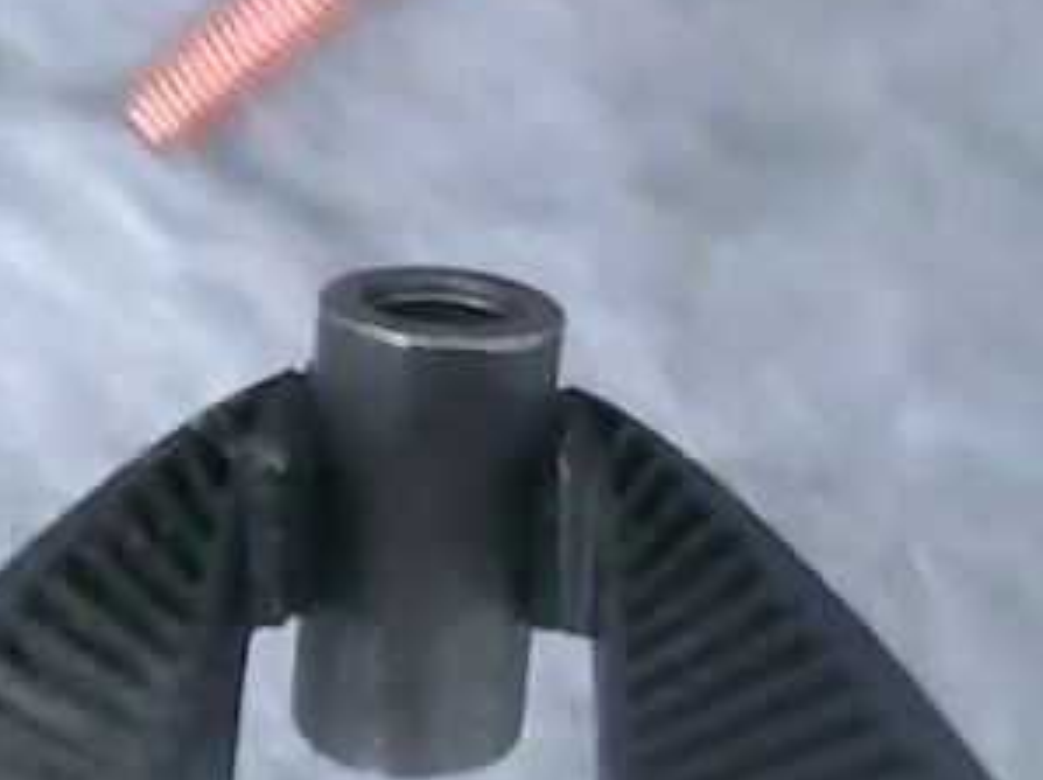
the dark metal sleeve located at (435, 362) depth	11.0 centimeters
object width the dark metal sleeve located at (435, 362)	1.6 centimeters
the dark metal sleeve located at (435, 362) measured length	3.8 centimeters
